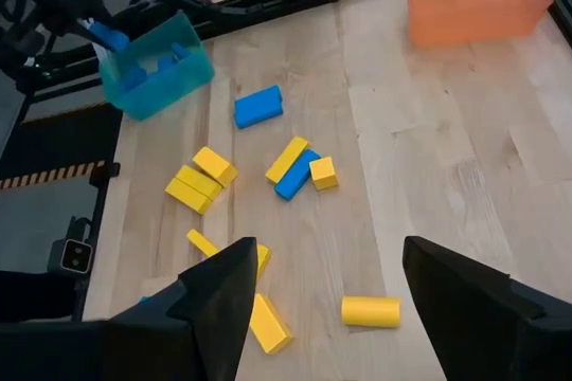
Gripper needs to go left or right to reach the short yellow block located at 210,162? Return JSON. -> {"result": "left"}
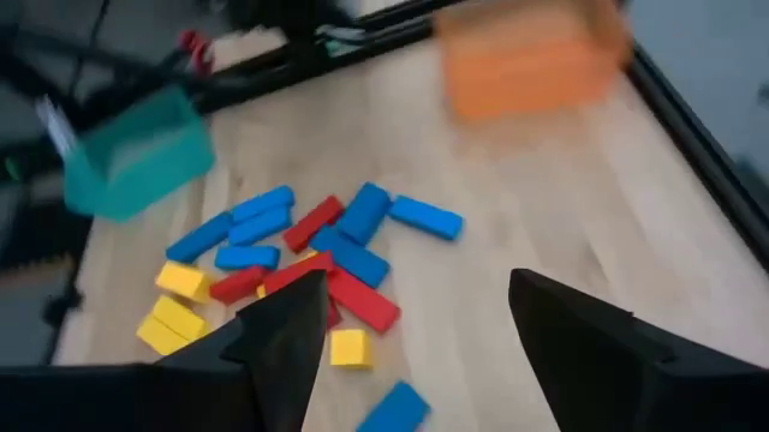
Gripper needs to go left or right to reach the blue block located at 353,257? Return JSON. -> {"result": "left"}
